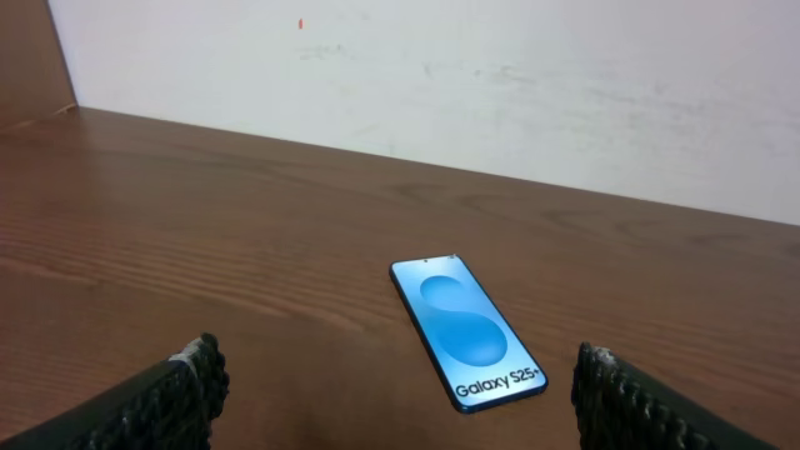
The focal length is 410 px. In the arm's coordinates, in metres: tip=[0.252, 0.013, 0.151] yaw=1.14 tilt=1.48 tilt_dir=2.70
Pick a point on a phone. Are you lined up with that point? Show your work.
Phone: at (490, 373)
Going straight down, the gripper lands: below the picture
Offset right in the picture ≈ 0.083 m
Offset up in the picture ≈ 0.130 m
Picture right, in the arm's axes = (cos(yaw), sin(yaw)) = (cos(1.14), sin(1.14)) = (0.418, 0.909)
Picture up, in the arm's axes = (-sin(yaw), cos(yaw)) = (-0.909, 0.418)
Move = offset right * picture right + offset up * picture up = 0.083 * (0.418, 0.909) + 0.130 * (-0.909, 0.418) = (-0.083, 0.130) m
Target = tip + move = (0.252, 0.013) + (-0.083, 0.130) = (0.169, 0.143) m
Distance to move = sqrt((-0.083)^2 + 0.130^2) = 0.154 m
Lined up (within 0.02 m)? 0.154 >= 0.02, so no
